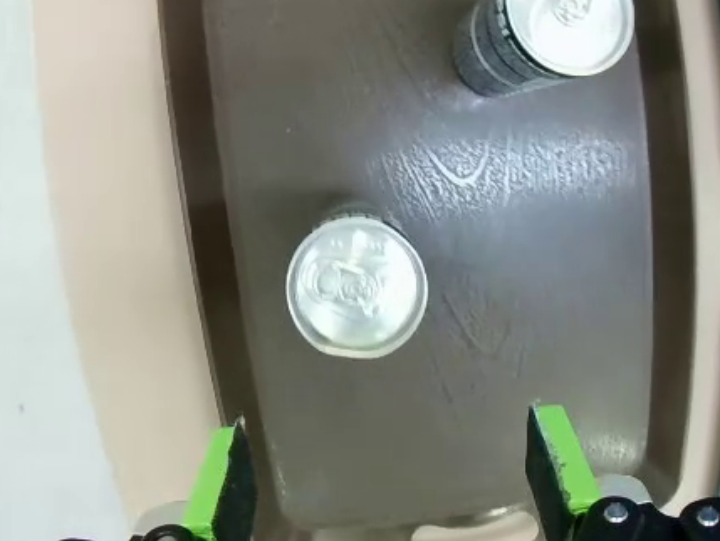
How far from the camera would you say the spot at pixel x=67, y=286 is, in centimetres? Tell me briefly. Looks like 34.0 centimeters.
From the camera, how far is the spot at pixel x=443, y=153, in centimetres? Tell me briefly. 32.7 centimeters or so.
What depth does the camera see the brown tray near x=500, y=266 at, in centimetres? Tell me briefly. Approximately 34.1 centimeters.
